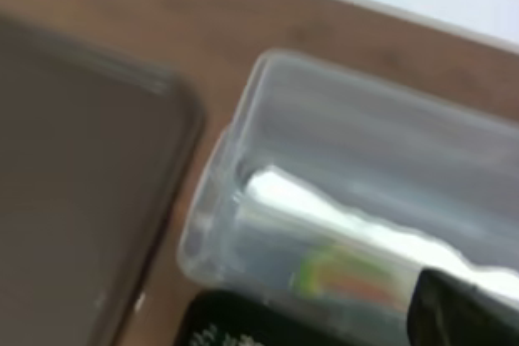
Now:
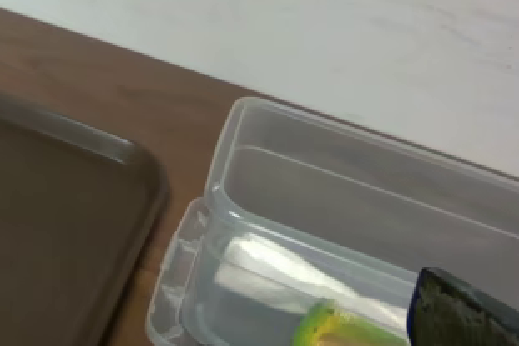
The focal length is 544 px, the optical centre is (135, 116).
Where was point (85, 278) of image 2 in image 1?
[131, 212]
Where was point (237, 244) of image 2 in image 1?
[258, 183]
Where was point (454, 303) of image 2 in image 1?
on the gripper
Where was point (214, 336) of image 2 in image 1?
[233, 262]
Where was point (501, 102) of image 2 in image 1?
out of view
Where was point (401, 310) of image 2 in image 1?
[398, 233]
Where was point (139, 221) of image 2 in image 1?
[176, 153]
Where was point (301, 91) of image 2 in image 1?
out of view
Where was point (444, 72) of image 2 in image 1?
out of view
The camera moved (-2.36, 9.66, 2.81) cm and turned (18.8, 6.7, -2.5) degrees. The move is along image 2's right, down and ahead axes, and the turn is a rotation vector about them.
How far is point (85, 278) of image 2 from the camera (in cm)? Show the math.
Same point in image 1: (131, 212)
Lens distortion: small
Without the rotation = (131, 212) rotated by (-18.8, -6.7, 2.5) degrees = (53, 415)
Parallax in y = 415 - 278 = 137 px
Pixels from centre = 415 - 116 = 299 px
Depth = (focal length * move down - pixels from centre * move ahead) / parallax = (544 * 9.66 - 299 * 2.81) / 137 = (5255.04 - 840.19) / 137 = 4414.85 / 137 = 32.2 cm
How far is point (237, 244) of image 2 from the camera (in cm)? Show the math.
Same point in image 1: (258, 183)
Lens distortion: small
Without the rotation = (258, 183) rotated by (-18.8, -6.7, 2.5) degrees = (194, 380)
Parallax in y = 380 - 244 = 136 px
Pixels from centre = 380 - 116 = 264 px
Depth = (focal length * move down - pixels from centre * move ahead) / parallax = (544 * 9.66 - 264 * 2.81) / 136 = (5255.04 - 741.84) / 136 = 4513.2 / 136 = 33.2 cm
